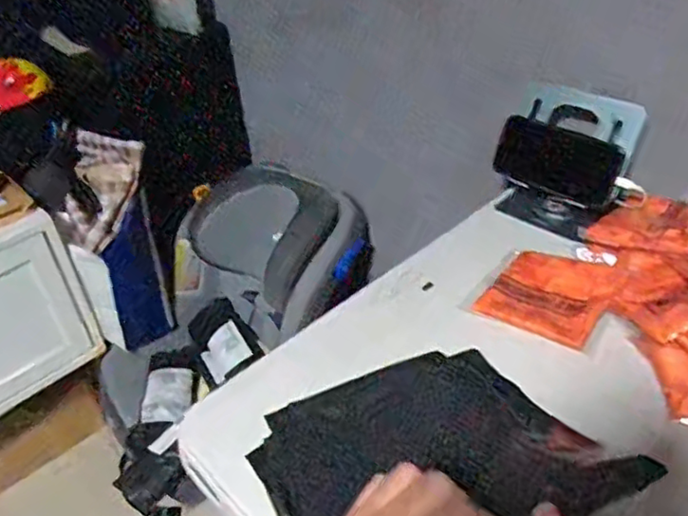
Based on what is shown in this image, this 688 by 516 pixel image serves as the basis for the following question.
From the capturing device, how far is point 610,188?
0.759 metres

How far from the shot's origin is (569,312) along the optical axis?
0.670 metres

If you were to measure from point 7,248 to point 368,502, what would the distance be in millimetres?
998

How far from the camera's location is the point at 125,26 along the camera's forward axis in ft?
3.988

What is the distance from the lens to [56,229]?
3.845ft

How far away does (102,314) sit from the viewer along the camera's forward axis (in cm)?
128.6

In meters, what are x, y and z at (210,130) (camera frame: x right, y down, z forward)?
(-0.284, -0.271, 1.303)

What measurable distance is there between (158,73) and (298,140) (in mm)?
347

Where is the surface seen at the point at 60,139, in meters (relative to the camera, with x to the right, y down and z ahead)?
(-0.558, -0.232, 1.192)

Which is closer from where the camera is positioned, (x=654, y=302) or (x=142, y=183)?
(x=654, y=302)

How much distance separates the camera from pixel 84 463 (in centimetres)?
158.2

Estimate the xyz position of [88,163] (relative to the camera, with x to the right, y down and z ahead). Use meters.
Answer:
(-0.517, -0.191, 1.233)

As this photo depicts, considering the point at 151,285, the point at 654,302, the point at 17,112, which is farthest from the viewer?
the point at 151,285

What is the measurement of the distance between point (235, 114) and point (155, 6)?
27.2cm

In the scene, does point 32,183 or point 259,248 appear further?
point 259,248

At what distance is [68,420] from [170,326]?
0.410 meters

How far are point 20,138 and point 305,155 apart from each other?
60.8 cm

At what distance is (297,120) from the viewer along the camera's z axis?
4.641 ft

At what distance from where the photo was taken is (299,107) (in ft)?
4.588

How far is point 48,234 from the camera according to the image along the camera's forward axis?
1166 millimetres

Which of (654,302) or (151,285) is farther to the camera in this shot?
(151,285)

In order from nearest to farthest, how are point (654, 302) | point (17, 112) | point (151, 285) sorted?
point (654, 302) < point (17, 112) < point (151, 285)

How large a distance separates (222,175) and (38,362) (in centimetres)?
53.9
